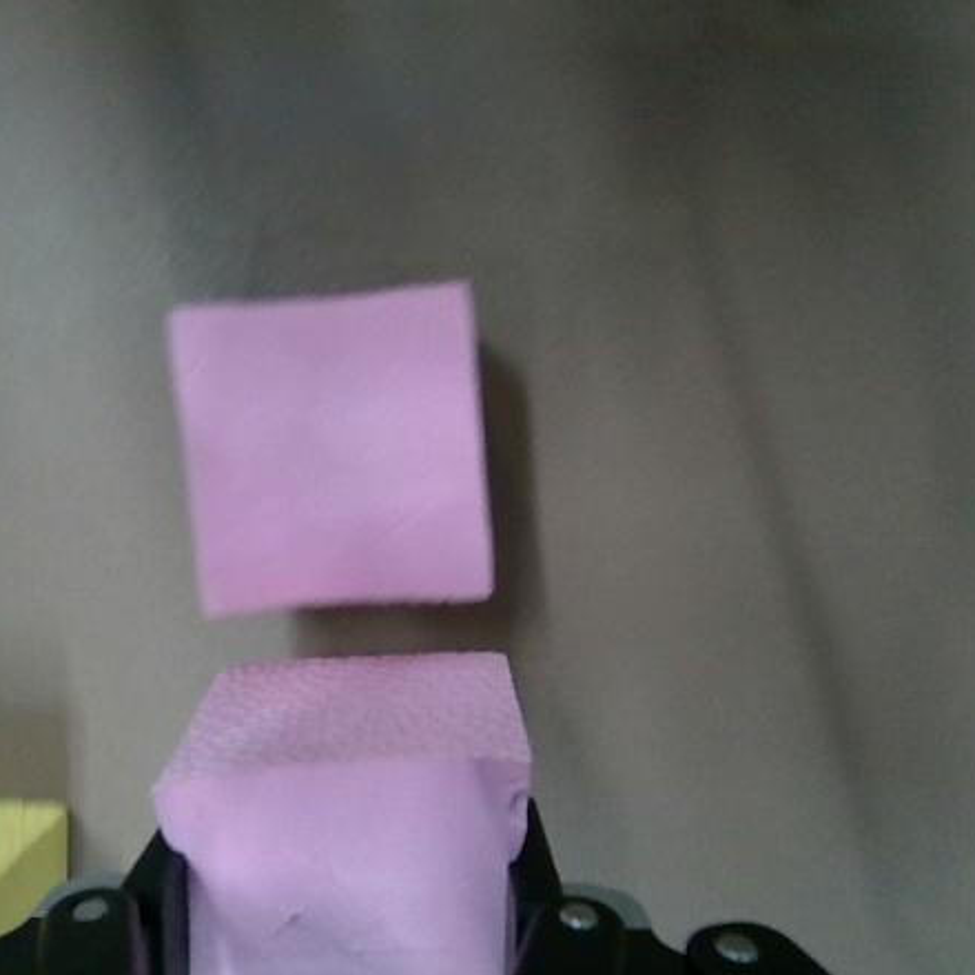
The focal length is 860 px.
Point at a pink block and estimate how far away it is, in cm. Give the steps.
Pixel: (326, 411)
Endpoints: (319, 299), (346, 604)
Apparent size = √((346 − 319)² + (604 − 299)²) = 306 px
Physical size ≈ 6.1 cm
Distance from the camera = focal length × physical size ÷ apparent size = 860 × 6.1 ÷ 306 = 17.1 cm
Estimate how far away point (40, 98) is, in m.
0.219
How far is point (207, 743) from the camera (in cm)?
14.1
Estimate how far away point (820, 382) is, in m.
0.225
